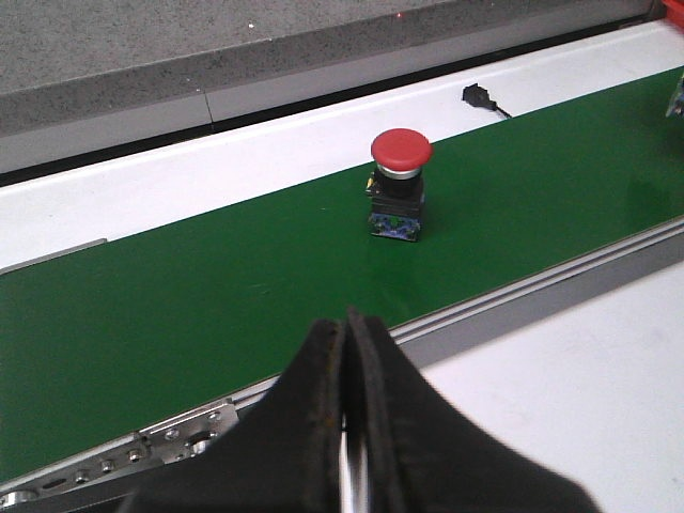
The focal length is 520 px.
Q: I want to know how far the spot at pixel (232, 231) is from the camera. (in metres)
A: Approx. 0.385 m
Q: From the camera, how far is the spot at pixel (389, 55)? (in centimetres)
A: Approx. 58.7 cm
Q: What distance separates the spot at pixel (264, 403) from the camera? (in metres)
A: Approx. 0.081 m
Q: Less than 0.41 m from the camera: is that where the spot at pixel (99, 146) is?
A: No
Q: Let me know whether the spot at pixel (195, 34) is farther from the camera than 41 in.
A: No
